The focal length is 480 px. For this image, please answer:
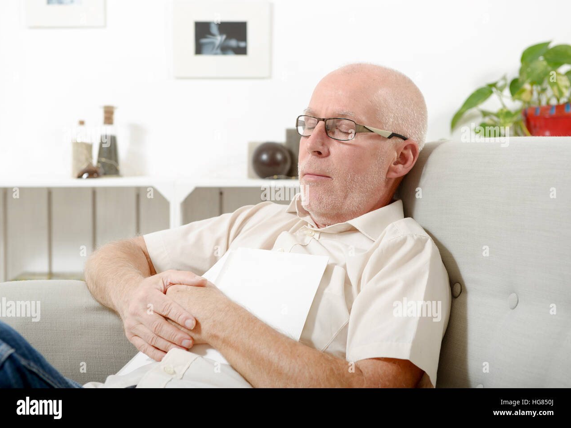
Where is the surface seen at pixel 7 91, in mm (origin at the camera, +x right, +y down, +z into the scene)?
(-1420, -626, 2442)

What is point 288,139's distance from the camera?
228 centimetres

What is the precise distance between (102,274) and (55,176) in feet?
5.04

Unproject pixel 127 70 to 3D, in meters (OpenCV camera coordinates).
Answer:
(-0.80, -0.73, 2.43)

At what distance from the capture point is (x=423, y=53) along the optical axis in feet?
7.79

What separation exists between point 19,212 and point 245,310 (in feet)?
6.61

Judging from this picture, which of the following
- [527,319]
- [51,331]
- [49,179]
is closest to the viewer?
[527,319]

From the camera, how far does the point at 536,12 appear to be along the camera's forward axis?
2.34 m

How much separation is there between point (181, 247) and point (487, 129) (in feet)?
5.40

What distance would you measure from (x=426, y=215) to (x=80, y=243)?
1970 mm

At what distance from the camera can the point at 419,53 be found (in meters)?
2.37

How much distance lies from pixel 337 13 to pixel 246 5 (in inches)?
17.9

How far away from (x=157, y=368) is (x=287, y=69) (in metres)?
1.85

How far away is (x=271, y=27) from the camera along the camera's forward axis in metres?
2.40

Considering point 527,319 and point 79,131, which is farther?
point 79,131

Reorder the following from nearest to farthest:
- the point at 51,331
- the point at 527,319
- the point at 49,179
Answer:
the point at 527,319 → the point at 51,331 → the point at 49,179

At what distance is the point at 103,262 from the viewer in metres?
1.20

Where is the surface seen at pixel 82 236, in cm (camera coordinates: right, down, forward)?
(-105, 12, 248)

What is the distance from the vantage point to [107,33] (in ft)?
7.93

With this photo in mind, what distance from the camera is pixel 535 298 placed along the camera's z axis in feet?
2.77

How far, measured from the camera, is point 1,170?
2.49 metres

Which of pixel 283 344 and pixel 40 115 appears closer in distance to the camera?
pixel 283 344

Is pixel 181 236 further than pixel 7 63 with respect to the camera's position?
No
